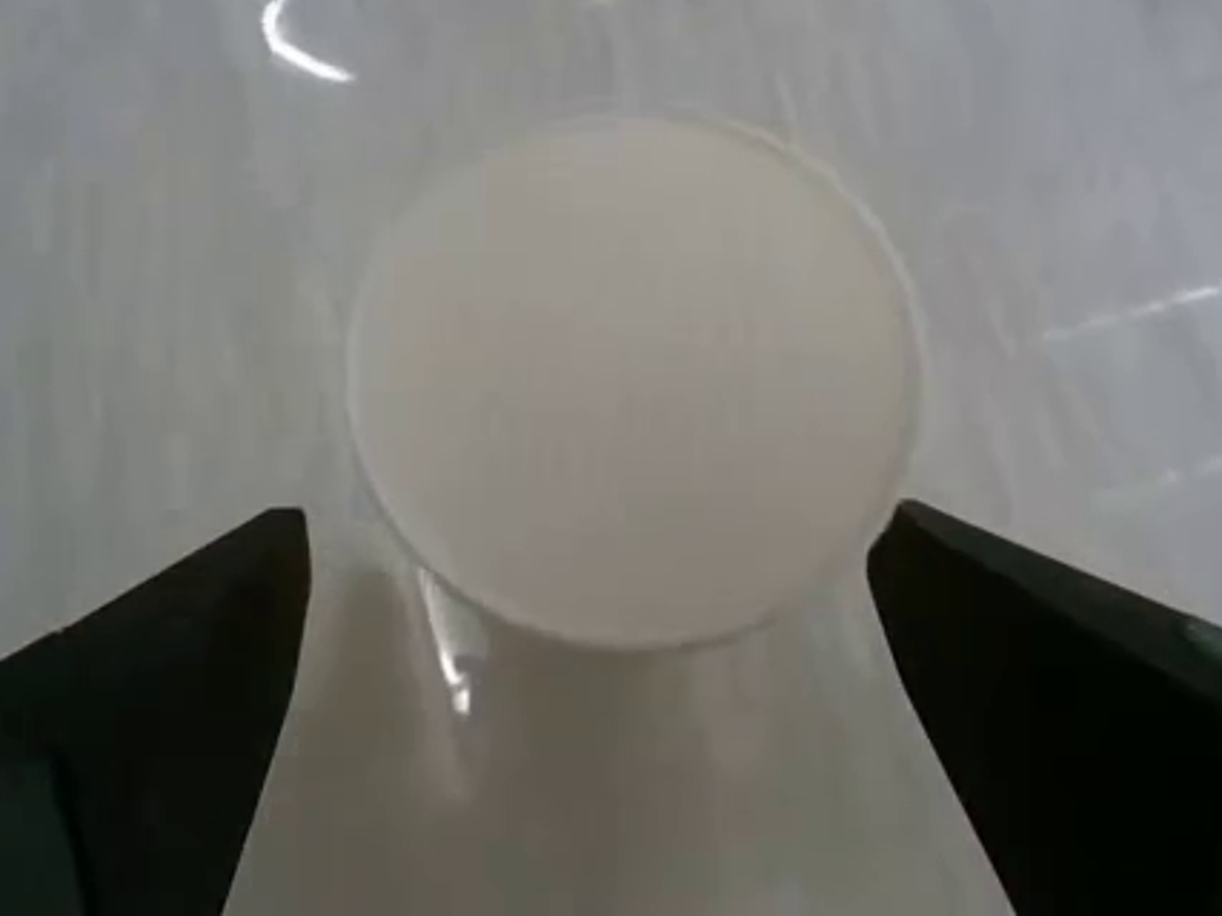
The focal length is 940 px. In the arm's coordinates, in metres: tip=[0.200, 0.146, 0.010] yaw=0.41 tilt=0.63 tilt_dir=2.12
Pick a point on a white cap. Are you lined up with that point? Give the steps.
White cap: at (639, 382)
Going straight down, the gripper lands at: (612, 555)
Gap right in the picture ≈ 0.002 m
Gap up in the picture ≈ 0.010 m
Picture right, in the arm's axes = (cos(yaw), sin(yaw)) = (cos(0.41), sin(0.41)) = (0.917, 0.399)
Picture up, in the arm's axes = (-sin(yaw), cos(yaw)) = (-0.399, 0.917)
Move = gap right * picture right + gap up * picture up = 0.002 * (0.917, 0.399) + 0.010 * (-0.399, 0.917) = (-0.002, 0.010) m
Goal = tip + move = (0.200, 0.146) + (-0.002, 0.010) = (0.198, 0.156) m
Length of the move = sqrt((-0.002)^2 + 0.010^2) = 0.010 m
Lined up (within 0.02 m)? 0.010 < 0.02, so yes
